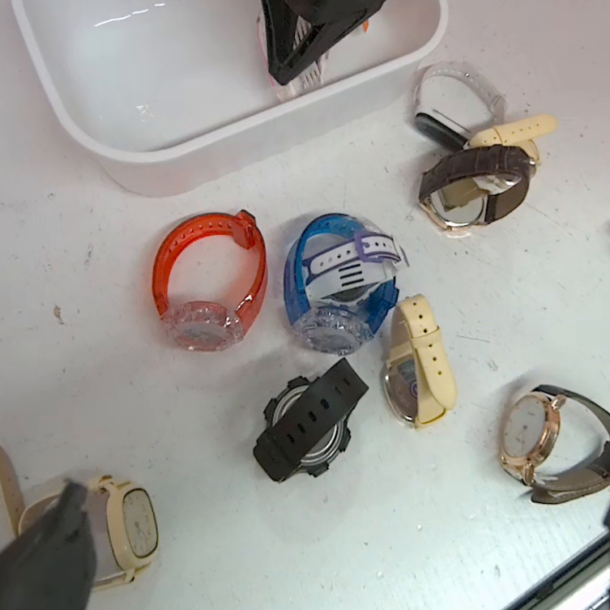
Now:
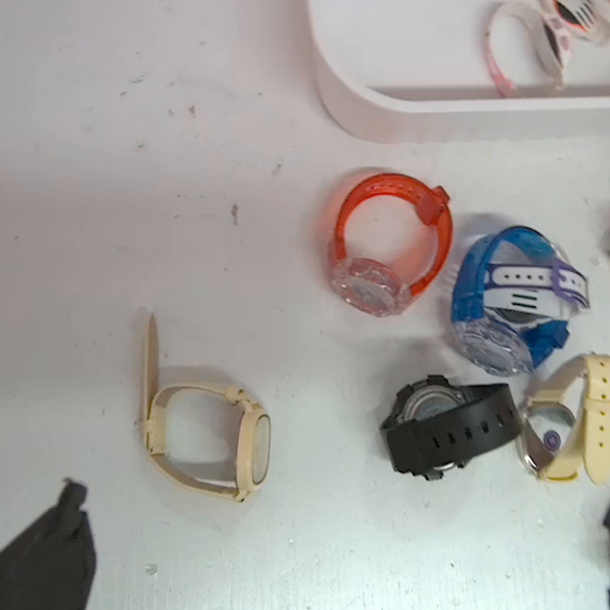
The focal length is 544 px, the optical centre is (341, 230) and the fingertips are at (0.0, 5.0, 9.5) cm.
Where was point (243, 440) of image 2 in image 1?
[114, 523]
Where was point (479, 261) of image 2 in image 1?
[294, 261]
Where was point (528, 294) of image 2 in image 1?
[352, 271]
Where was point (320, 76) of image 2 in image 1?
[95, 157]
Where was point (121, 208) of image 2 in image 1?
out of view
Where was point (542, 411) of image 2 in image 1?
[400, 367]
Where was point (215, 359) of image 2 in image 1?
[77, 459]
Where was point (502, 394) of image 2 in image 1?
[338, 368]
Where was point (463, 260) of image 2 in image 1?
[285, 265]
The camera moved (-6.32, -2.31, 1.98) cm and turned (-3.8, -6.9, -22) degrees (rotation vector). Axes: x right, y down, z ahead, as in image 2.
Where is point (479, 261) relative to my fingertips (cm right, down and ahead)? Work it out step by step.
In image 1: (294, 261)
Lens distortion: small
With the camera's turn undone = (294, 261) rotated by (3.8, 6.9, 22) degrees = (357, 218)
Shift in x = 357 - 479 = -122 px
Pixels from centre = 357 - 341 = 16 px
Depth = (focal length * move right - pixels from centre * move ahead) / shift = (544 * (-6.32) - 16 * 1.98) / (-122) = (-3438.08 - 31.68) / (-122) = -3469.76 / (-122) = 28.4 cm
Right of the camera = (x - centre x) * depth / focal length = (479 - 341) * 28.4 / 544 = 7.2 cm
Down from the camera = (y - centre y) * depth / focal length = (261 - 230) * 28.4 / 544 = 1.6 cm
From the fingertips = (right, down, depth) - fingertips = (7.2, 1.6, 28.4) - (0.0, 5.0, 9.5) = (7.2, -3.4, 18.9) cm
Between the fingers? no
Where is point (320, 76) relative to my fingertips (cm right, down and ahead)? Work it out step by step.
In image 1: (95, 157)
Lens distortion: small
With the camera's turn undone = (95, 157) rotated by (3.8, 6.9, 22) degrees = (215, 52)
Shift in x = 215 - 320 = -105 px
Pixels from centre = 215 - 341 = -126 px
Depth = (focal length * move right - pixels from centre * move ahead) / shift = (544 * (-6.32) - (-126) * 1.98) / (-105) = (-3438.08 - (-249.48)) / (-105) = -3188.6 / (-105) = 30.4 cm
Right of the camera: about -1.2 cm
Down from the camera: about -8.1 cm
From the fingertips = (right, down, depth) - fingertips = (-1.2, -8.1, 30.4) - (0.0, 5.0, 9.5) = (-1.2, -13.1, 20.9) cm
Between the fingers? no
